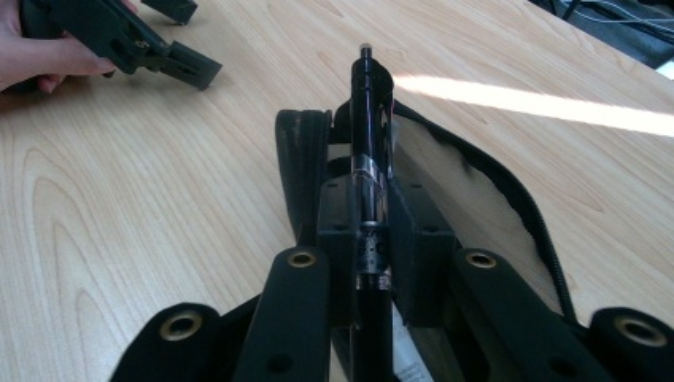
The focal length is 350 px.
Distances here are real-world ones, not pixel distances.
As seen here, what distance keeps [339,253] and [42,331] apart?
7.13 inches

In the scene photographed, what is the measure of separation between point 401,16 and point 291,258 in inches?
13.33

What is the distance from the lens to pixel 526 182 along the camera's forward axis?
0.238 m

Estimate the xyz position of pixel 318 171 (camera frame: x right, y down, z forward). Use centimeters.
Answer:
(-0.7, -0.8, 14.6)

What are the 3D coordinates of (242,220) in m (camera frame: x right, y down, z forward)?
(-0.057, 0.018, 0.209)

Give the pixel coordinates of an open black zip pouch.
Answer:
[509, 191]

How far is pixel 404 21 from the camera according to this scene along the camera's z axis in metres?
0.340

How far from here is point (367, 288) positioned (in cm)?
9.3

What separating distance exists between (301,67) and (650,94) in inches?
11.95

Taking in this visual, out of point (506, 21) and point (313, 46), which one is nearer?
point (313, 46)

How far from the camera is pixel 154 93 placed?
266 millimetres

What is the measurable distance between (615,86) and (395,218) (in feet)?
1.071

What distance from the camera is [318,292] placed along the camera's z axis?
0.063 meters

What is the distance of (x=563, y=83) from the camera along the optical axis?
0.300m

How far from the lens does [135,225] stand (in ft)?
0.668

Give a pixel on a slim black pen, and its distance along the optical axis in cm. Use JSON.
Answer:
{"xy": [369, 120], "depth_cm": 12.2}

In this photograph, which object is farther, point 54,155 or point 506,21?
point 506,21

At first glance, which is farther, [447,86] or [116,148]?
[447,86]

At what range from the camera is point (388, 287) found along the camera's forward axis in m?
0.093
